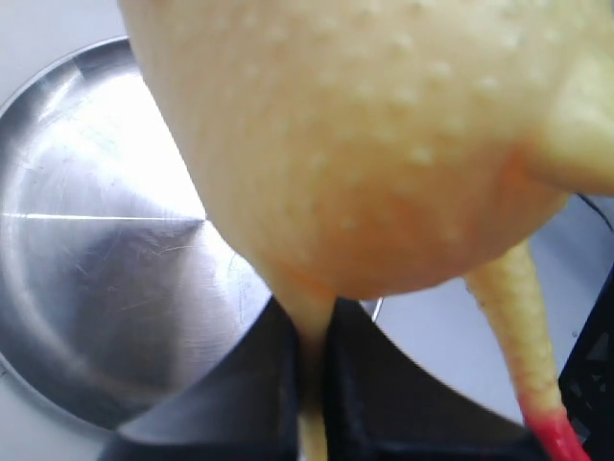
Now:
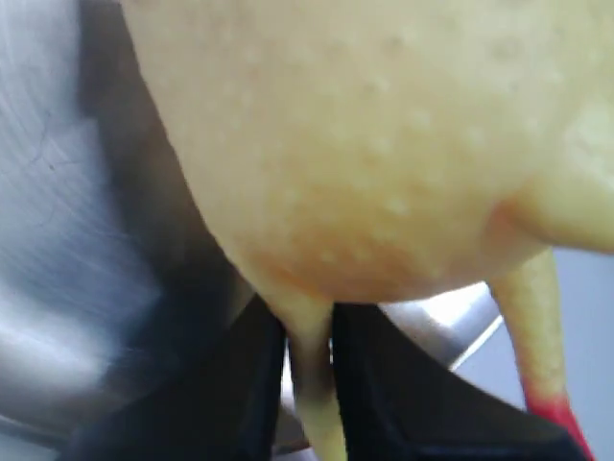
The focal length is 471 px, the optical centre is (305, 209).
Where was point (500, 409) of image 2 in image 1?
on the gripper
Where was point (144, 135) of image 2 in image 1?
[153, 288]
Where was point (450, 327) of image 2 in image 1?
hidden
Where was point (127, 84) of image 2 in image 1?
[141, 268]
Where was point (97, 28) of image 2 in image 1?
[125, 248]
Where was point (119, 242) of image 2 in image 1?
[150, 341]
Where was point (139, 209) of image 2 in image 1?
[157, 323]
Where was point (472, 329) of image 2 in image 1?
hidden
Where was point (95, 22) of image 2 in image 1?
[124, 246]
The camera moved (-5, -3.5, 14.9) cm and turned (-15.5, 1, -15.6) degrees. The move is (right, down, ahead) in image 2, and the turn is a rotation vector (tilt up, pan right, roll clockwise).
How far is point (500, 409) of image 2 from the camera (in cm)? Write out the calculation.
Match in image 1: it moves with the camera, so can't triangulate
Depth by eye ≈ 6.3 cm
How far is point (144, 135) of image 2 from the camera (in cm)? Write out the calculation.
Match in image 1: (153, 288)
Lens distortion: small
Without the rotation = (153, 288) rotated by (15.5, -1, 15.6) degrees = (145, 116)
Parallax in y = 116 - 135 = -19 px
Pixels from centre = 116 - 209 = -93 px
Depth = (focal length * move down - pixels from centre * move ahead) / parallax = (471 * (-3.5) - (-93) * 14.9) / (-19) = (-1648.5 - (-1385.7)) / (-19) = -262.8 / (-19) = 13.8 cm
